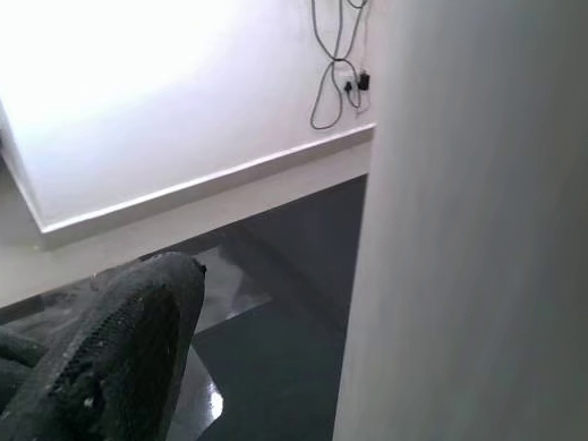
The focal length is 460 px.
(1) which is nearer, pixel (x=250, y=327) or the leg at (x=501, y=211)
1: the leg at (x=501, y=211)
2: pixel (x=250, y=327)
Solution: 1
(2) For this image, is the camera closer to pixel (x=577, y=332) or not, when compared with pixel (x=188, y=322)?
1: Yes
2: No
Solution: 1
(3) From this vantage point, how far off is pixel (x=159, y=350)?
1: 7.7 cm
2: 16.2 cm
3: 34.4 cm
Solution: 1
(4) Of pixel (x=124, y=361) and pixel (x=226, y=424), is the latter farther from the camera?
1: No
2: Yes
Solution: 2
